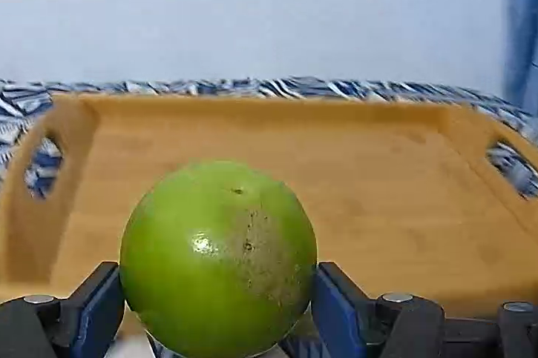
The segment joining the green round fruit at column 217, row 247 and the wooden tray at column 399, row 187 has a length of 27.8 cm.
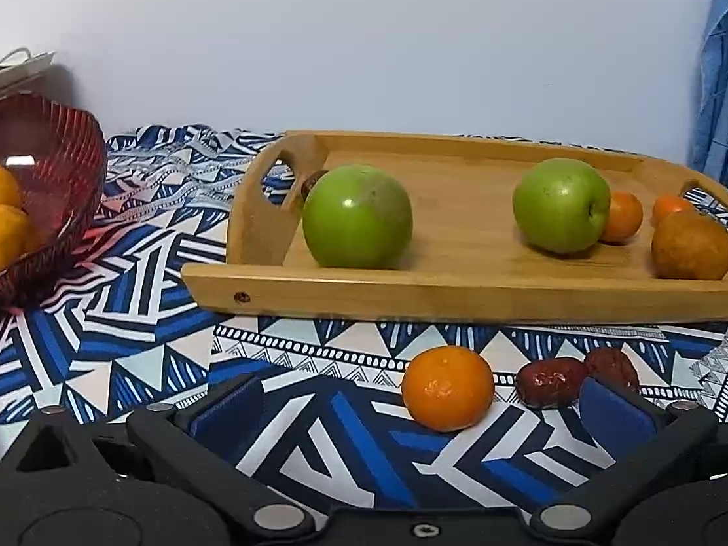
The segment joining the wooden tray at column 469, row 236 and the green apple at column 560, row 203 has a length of 6.6 cm.
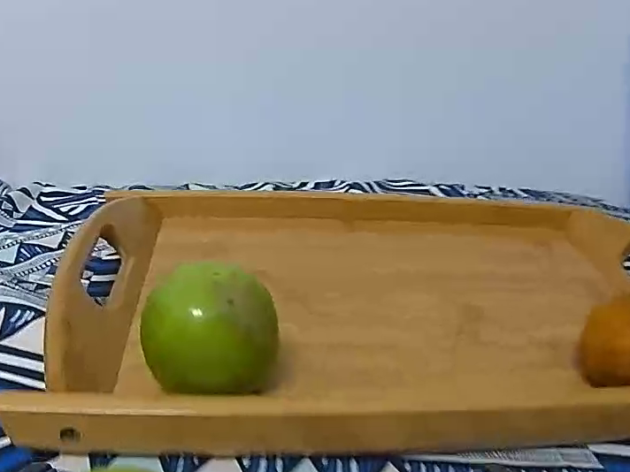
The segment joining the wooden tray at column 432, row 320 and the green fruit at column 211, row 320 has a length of 14.4 cm.
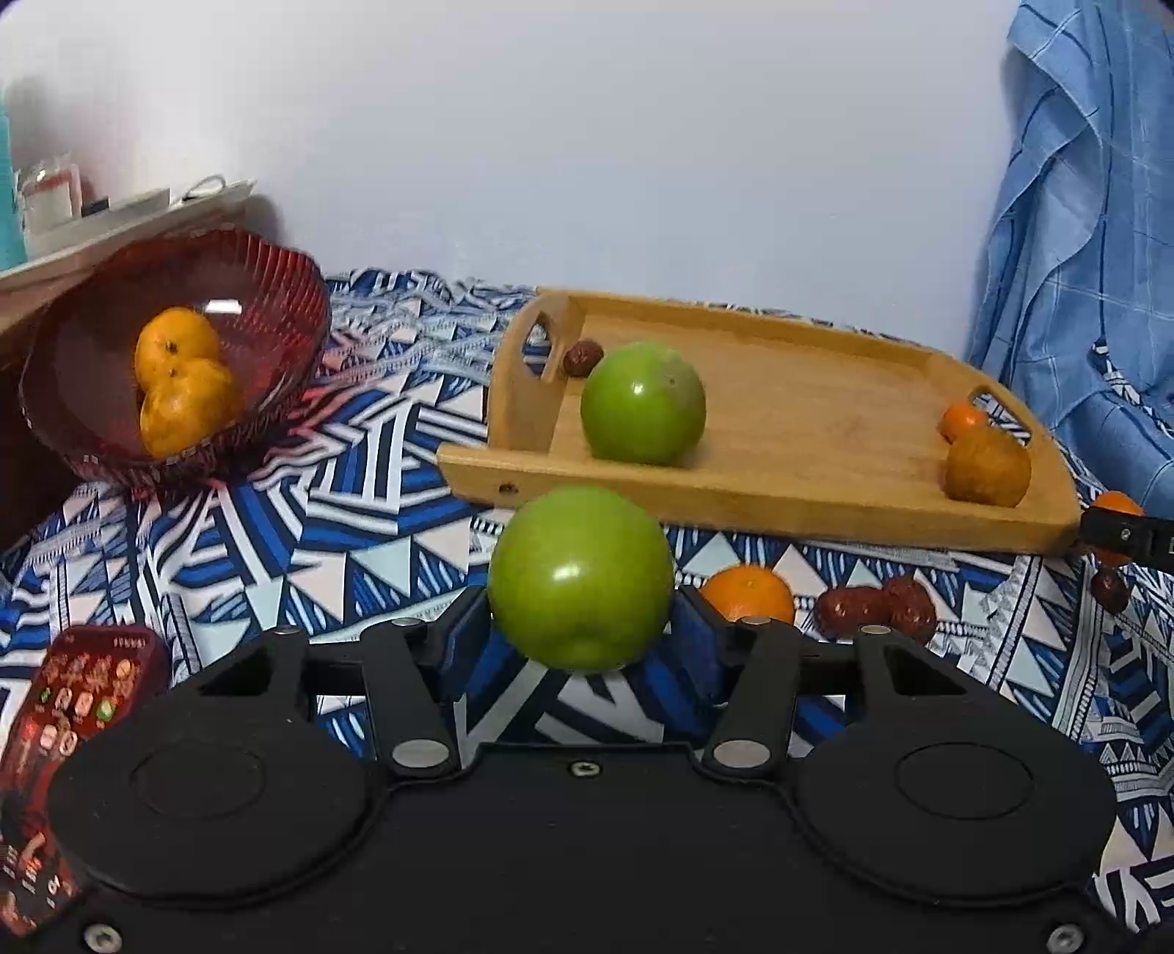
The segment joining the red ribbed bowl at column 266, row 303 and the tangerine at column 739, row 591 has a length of 34.1 cm.
